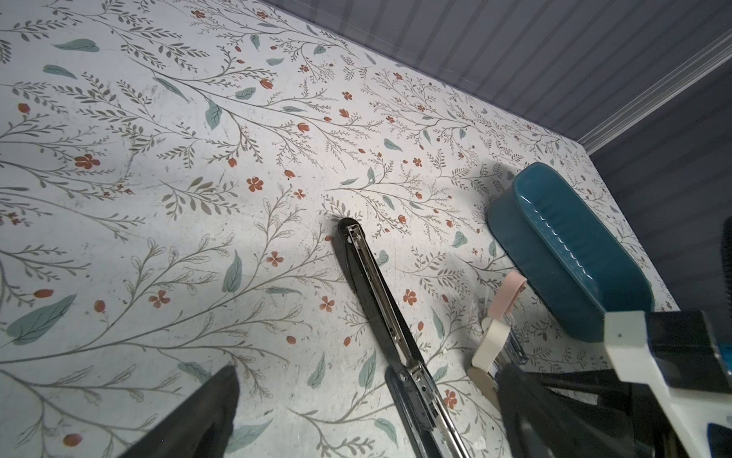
Q: What is the range offset of the pink stapler at (512, 291) behind the beige stapler at (490, 339)? [centimeters]
A: 3.7
Q: What is the range offset of the point at (621, 262) behind the black stapler at (382, 294)? [centimeters]
A: 14.7
Q: What is the range offset of the point at (348, 163) behind the point at (606, 427)? [centimeters]
A: 15.6
Q: What is the range offset of the point at (321, 80) behind the point at (319, 198)? [centimeters]
A: 9.6
Q: Tell me whether the point at (436, 432) is closer to the camera than the point at (287, 145). Reply YES or NO.
A: YES.
Q: What is the distance between the pink stapler at (512, 291) and the beige stapler at (490, 339), measured point to point? [centimeters]
A: 6.3
